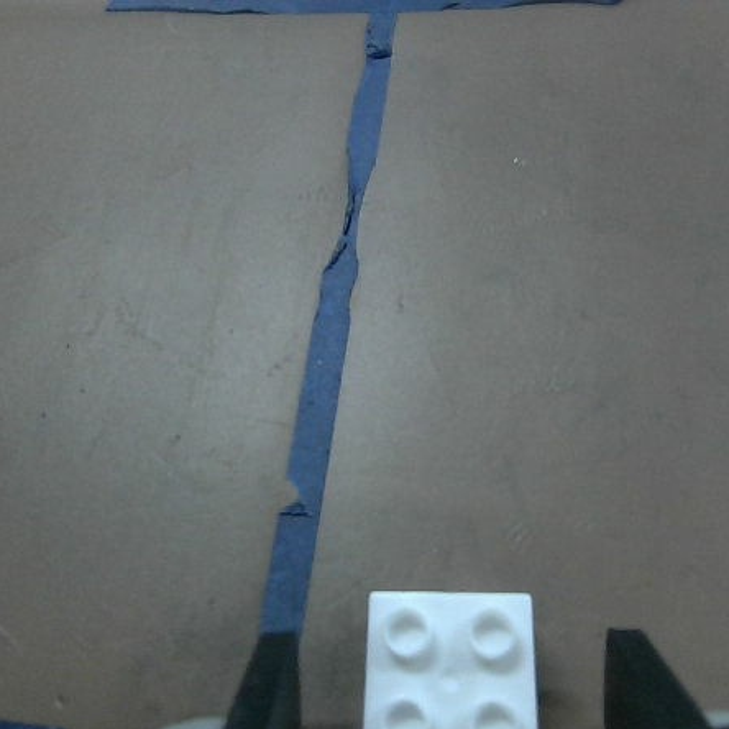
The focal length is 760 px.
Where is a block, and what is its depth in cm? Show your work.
Position in the image: (450, 673)
Edge pixels: (366, 682), (533, 684)
Span in pixels = √((533 - 366)² + (684 - 682)²) = 167 px
Real span ≈ 3.1 cm
Depth = focal length × real span / span in pixels = 760 × 3.1 / 167 = 14.1 cm
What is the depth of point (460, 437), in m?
0.186
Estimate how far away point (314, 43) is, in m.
0.258
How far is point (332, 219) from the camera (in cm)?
22.2
